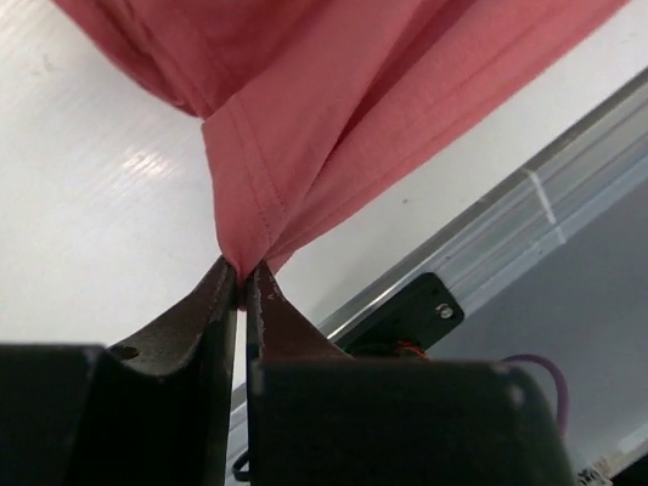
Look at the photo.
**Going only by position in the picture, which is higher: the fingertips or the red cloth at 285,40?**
The red cloth at 285,40

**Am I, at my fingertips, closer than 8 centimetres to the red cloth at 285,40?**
No

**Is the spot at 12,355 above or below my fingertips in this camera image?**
Below

